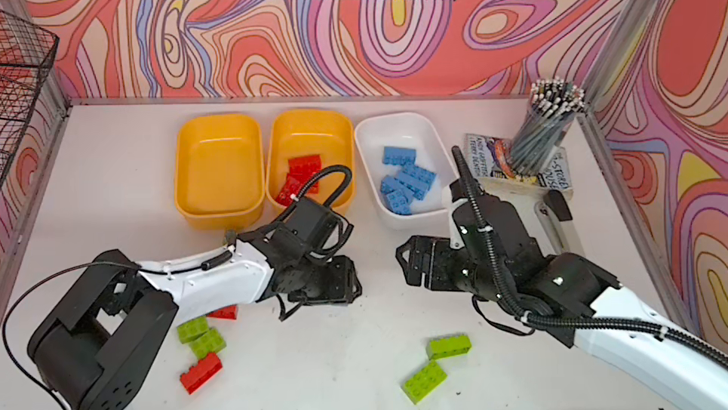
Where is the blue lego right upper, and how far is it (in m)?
(390, 152), 1.112 m
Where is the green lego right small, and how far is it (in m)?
(457, 343), 0.865 m
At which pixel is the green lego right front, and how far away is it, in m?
(419, 388), 0.833 m
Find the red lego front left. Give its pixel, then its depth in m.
(198, 375), 0.826 m
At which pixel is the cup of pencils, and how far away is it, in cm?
(556, 102), 96.6 cm
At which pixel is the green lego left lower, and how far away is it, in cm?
(211, 342), 87.0 cm
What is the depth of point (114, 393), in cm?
47.6
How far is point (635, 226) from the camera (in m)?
1.084
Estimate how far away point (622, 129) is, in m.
1.172
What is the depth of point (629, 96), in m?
1.149
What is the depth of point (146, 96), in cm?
128.3
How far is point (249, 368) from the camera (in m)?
0.869
